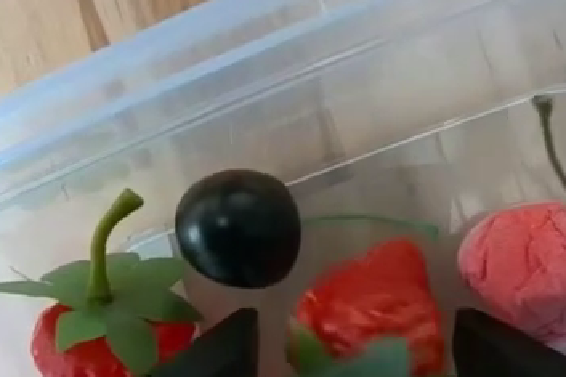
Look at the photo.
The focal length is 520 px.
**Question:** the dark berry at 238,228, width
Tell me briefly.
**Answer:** To grasp the dark berry at 238,228, the gripper must open about 2.4cm.

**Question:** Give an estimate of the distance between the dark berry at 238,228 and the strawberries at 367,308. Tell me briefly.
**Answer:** Straight-line distance, the dark berry at 238,228 to the strawberries at 367,308: 2.9cm.

